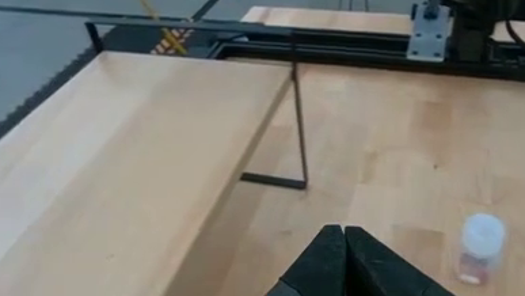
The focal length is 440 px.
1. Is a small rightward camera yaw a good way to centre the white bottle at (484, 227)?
Yes
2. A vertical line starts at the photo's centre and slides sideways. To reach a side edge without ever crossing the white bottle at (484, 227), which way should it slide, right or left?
Left
